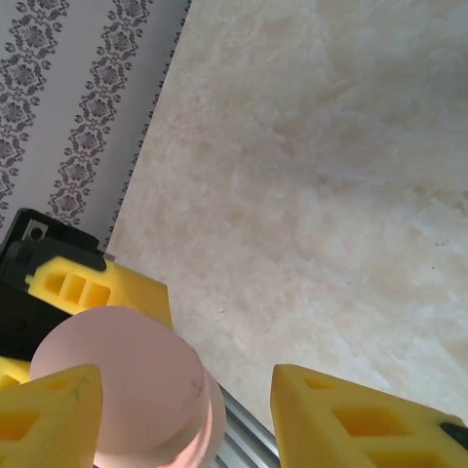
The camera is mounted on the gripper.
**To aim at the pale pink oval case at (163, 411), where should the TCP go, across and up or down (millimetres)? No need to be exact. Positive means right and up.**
-6, -12

